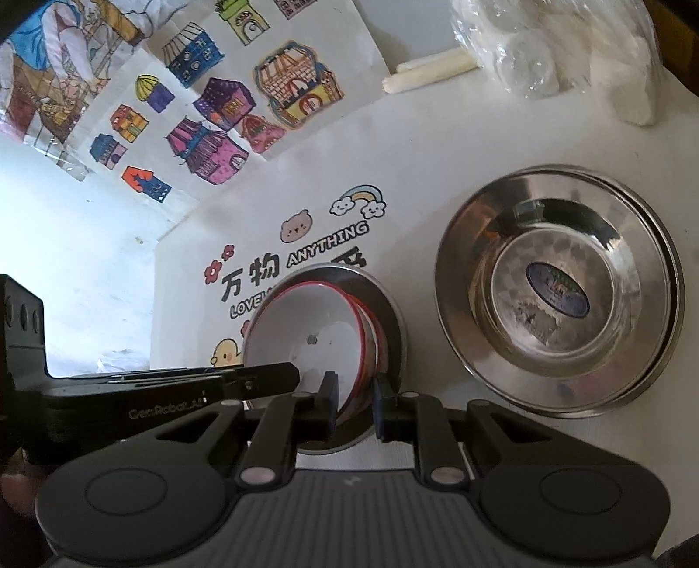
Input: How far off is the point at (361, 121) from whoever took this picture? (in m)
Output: 0.319 metres.
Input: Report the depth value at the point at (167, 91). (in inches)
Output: 9.9 inches.
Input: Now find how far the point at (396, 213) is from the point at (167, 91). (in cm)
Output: 28.3 centimetres.
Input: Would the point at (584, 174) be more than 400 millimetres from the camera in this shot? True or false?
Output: False.
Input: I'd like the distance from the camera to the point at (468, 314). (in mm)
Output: 186 millimetres.
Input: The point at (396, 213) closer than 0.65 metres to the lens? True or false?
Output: True.
